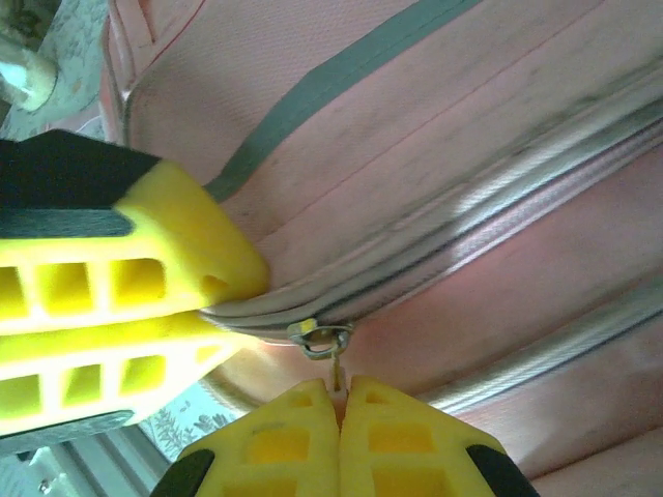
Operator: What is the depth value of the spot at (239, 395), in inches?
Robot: Its depth is about 4.7 in.
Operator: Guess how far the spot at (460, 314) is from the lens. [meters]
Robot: About 0.095 m.
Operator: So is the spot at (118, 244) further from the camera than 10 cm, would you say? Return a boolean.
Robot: False
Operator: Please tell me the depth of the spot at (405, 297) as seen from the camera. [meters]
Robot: Estimated at 0.094 m.
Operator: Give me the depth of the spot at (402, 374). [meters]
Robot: It's roughly 0.100 m from the lens.
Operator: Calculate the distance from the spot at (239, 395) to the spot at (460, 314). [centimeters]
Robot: Approximately 6.8 cm.
